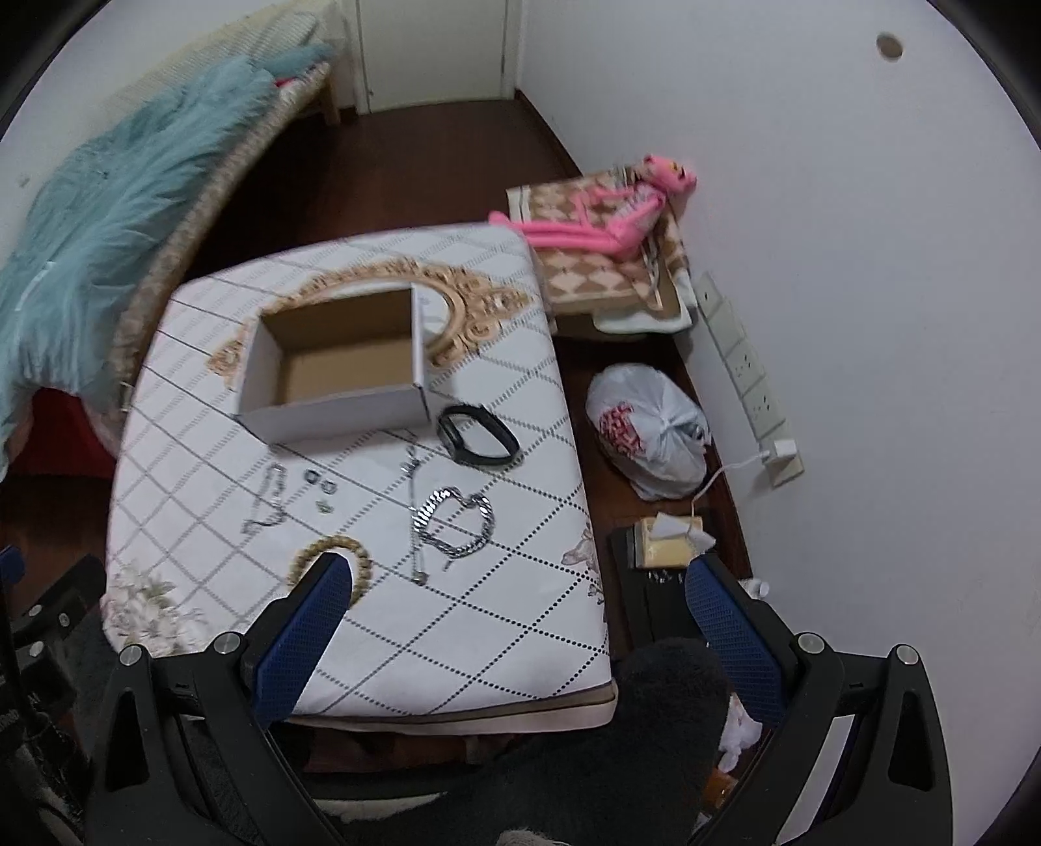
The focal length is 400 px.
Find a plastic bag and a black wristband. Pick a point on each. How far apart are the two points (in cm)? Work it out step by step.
Plastic bag: pixel (652, 430), depth: about 70.1 cm
Black wristband: pixel (449, 436), depth: about 34.5 cm
Gap in the image plane: about 30.3 cm
Depth gap = 70.1 - 34.5 = 35.6 cm
Distance = sqrt(gap in the image plane^2 + depth gap^2) = sqrt(30.3^2 + 35.6^2) = 46.7 cm
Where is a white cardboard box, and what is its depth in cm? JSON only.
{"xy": [330, 368], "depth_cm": 40.1}
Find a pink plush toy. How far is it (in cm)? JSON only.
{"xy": [659, 177], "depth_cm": 67.2}
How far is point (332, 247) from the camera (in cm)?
48.6
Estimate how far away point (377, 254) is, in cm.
48.1
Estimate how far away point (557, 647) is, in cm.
30.7
